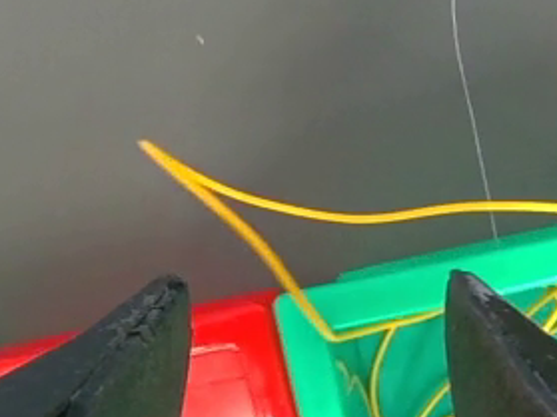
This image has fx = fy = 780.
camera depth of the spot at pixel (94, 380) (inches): 3.7
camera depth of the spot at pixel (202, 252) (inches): 10.3
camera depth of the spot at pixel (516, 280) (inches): 6.8
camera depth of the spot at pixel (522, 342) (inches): 4.1
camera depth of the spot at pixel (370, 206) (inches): 10.0
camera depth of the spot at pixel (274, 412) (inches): 7.2
